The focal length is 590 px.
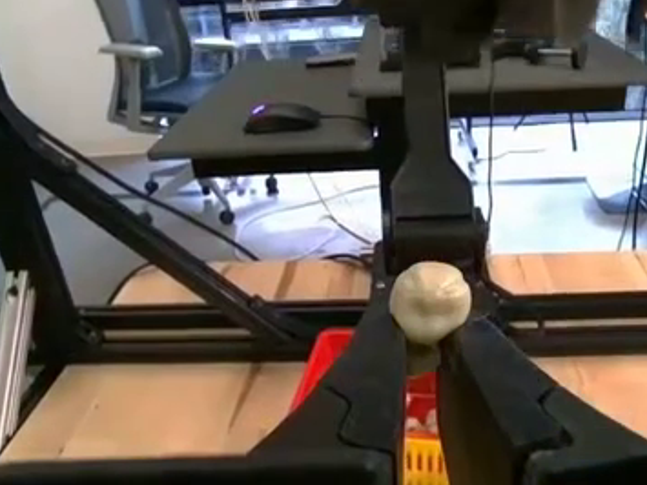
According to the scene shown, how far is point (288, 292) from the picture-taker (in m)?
0.669

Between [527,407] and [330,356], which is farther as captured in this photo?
[330,356]

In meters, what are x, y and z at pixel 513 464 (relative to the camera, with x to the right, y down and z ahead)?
(0.020, 0.023, 0.060)

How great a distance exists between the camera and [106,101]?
3389mm

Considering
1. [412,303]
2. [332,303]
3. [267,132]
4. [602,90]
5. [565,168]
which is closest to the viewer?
[412,303]

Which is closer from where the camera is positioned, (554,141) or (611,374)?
(611,374)

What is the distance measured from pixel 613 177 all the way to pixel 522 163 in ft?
1.489

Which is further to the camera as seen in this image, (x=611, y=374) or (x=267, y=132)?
(x=267, y=132)

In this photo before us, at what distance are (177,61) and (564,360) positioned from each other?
2619mm

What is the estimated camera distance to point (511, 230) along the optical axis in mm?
2397

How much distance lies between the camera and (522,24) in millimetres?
147

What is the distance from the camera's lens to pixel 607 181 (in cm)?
270.3

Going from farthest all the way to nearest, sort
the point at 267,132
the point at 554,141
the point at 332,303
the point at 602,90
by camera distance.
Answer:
the point at 554,141, the point at 267,132, the point at 602,90, the point at 332,303

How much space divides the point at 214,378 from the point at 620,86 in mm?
688

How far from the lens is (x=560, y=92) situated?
828 mm

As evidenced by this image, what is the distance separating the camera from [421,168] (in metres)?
0.492

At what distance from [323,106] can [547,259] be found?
20.43 inches

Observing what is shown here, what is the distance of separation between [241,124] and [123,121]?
179.7 centimetres

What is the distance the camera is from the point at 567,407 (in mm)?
66

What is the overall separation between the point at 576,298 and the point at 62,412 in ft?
1.613

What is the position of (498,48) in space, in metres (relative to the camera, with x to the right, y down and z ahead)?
(0.288, -0.319, 0.940)

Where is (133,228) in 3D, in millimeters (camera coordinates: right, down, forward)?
(-160, -12, 517)

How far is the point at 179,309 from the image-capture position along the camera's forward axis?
62.7 centimetres
